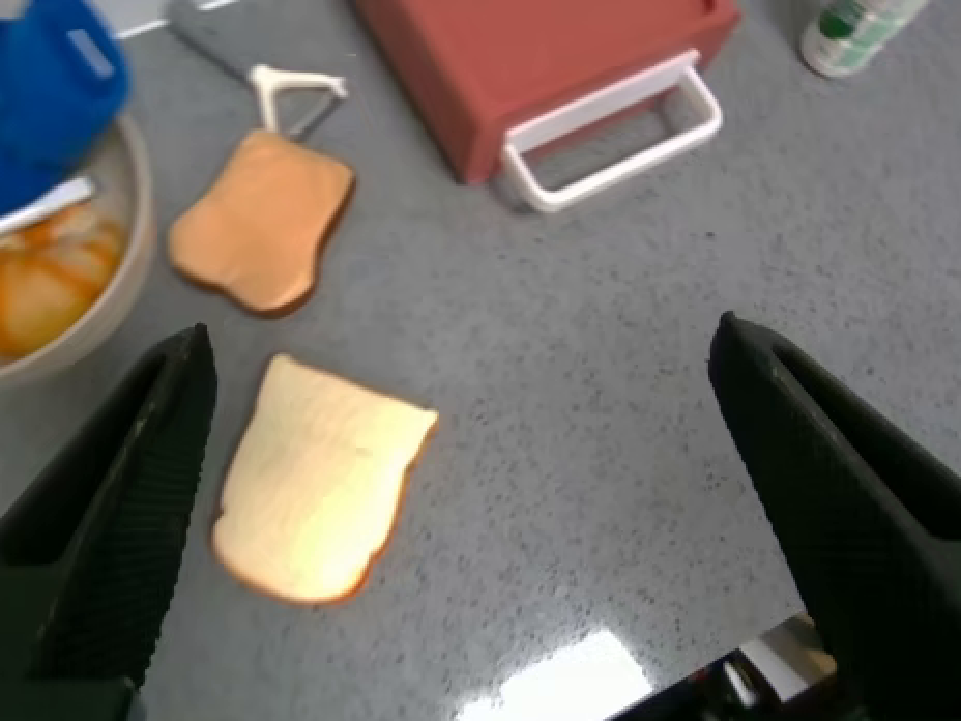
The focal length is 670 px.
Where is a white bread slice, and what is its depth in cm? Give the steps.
Location: (332, 438)
Opposite edges: (274, 596), (355, 385)
Size in pixels = √((355 - 274)² + (596 - 385)²) = 226 px
Physical size ≈ 13.0 cm
Depth = focal length · physical size / size in pixels = 670 · 13.0 / 226 = 38.5 cm
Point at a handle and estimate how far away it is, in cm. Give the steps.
Location: (674, 73)
Opposite edges: (594, 94), (630, 177)
Size in pixels = √((630 - 594)² + (177 - 94)²) = 90 px
Physical size ≈ 6.0 cm
Depth = focal length · physical size / size in pixels = 670 · 6.0 / 90 = 44.7 cm
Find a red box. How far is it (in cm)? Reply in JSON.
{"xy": [493, 59], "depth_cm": 41.6}
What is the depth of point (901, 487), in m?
0.08
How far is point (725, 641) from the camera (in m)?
0.40
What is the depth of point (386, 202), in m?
0.47
